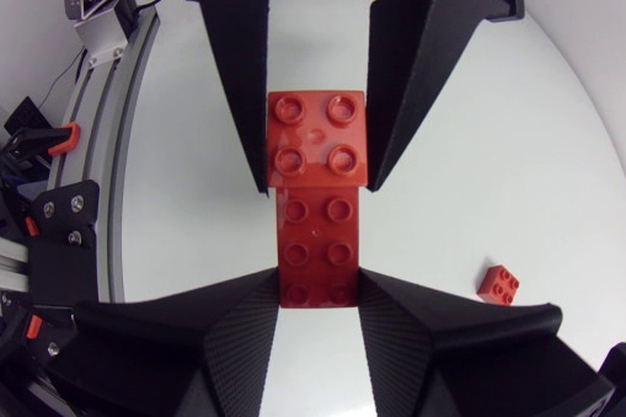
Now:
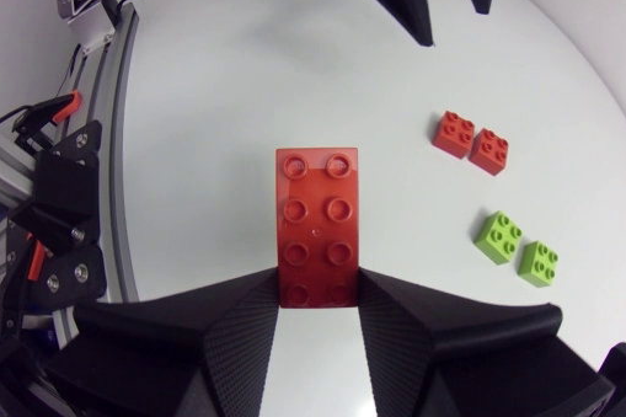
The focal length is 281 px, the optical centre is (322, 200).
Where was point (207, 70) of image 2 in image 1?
[223, 130]
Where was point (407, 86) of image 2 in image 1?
[439, 199]
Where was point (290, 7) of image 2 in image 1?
[331, 57]
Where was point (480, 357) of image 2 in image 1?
on the gripper
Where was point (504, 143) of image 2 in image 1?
[516, 283]
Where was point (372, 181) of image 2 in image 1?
hidden
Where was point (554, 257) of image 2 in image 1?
hidden
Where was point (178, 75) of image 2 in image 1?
[191, 127]
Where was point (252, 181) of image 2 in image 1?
hidden
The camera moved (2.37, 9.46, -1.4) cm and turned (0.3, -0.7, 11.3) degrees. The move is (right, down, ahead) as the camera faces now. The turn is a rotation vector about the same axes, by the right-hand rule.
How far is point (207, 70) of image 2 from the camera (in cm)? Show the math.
Same point in image 1: (223, 130)
Lens distortion: too large to triangulate
Estimated depth ≈ 26.0 cm
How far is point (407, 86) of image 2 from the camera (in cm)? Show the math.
Same point in image 1: (439, 199)
Lens distortion: too large to triangulate
Estimated depth ≈ 26.0 cm
